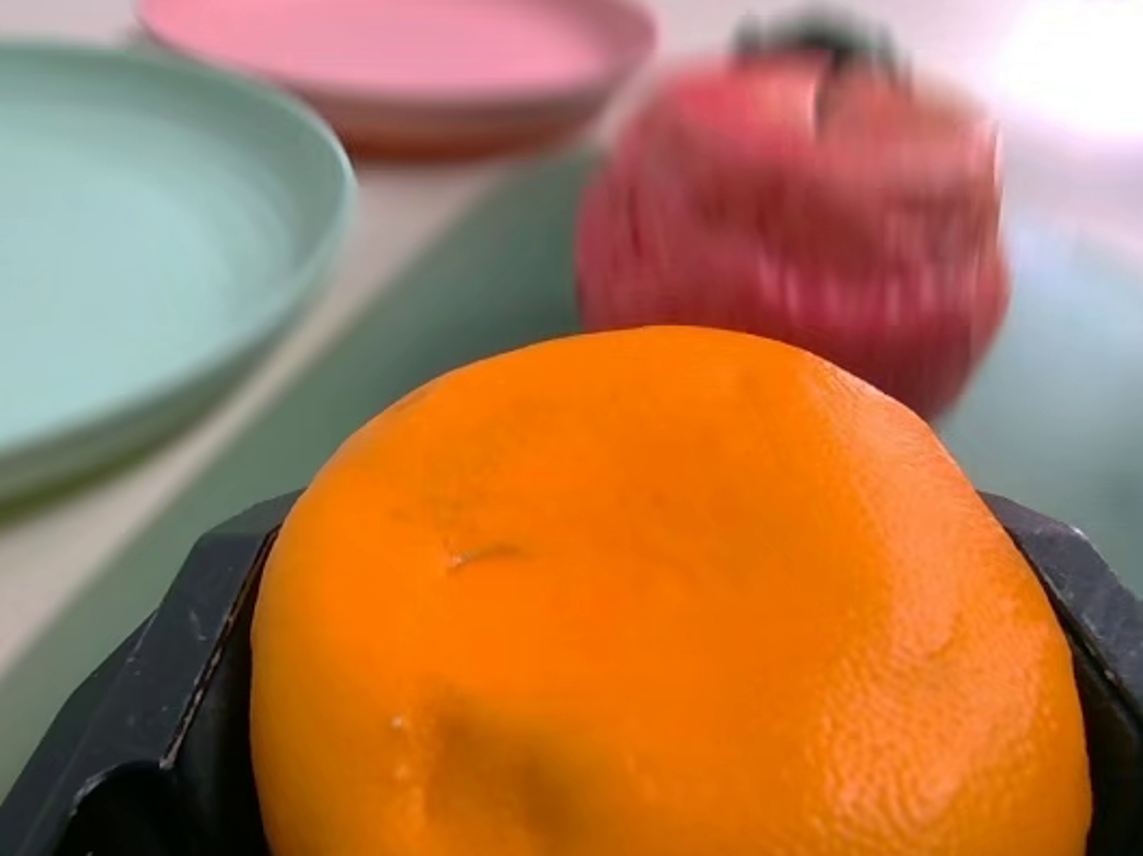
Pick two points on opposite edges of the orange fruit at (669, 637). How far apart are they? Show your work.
Real size ≈ 6.0 cm
Opposite edges: (253, 637), (1062, 637)
Apparent size = 1062 - 253 = 809 px
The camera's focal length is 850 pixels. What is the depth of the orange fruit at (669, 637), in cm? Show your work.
Distance from the camera = focal length * real size / apparent size = 850 * 6.0 / 809 = 6.3 cm
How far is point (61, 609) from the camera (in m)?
0.138
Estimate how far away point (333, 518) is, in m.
0.066
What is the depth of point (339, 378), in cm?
19.0
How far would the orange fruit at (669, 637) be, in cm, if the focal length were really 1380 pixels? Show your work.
Distance from the camera = focal length * real size / apparent size = 1380 * 6.0 / 809 = 10.2 cm
